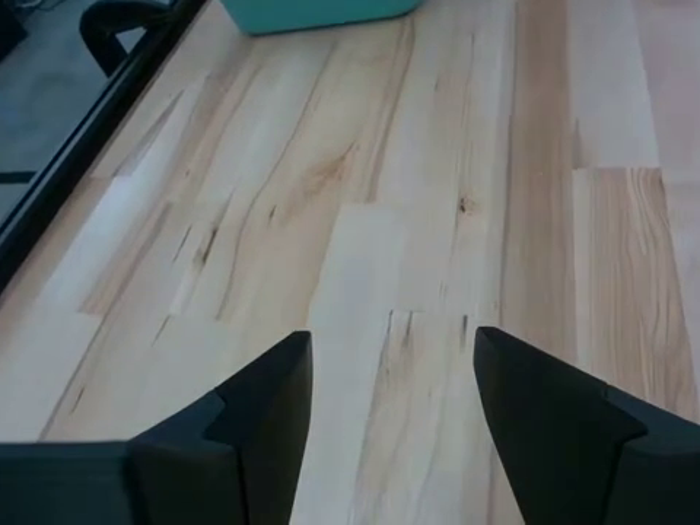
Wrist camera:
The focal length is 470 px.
Of pixel <330, 442> and pixel <350, 225>, the camera is farther from pixel <350, 225>.
A straight line from pixel <330, 442> to pixel <621, 341> would be 136mm long.
The offset in depth of pixel <382, 218> relative to pixel <621, 341> is 73mm.
The range from the camera to pixel <242, 254> is 289mm.
Pixel <595, 225> lies at roughly 243mm from the camera.
Seen from the camera, pixel <495, 222> lies at a depth of 259mm.
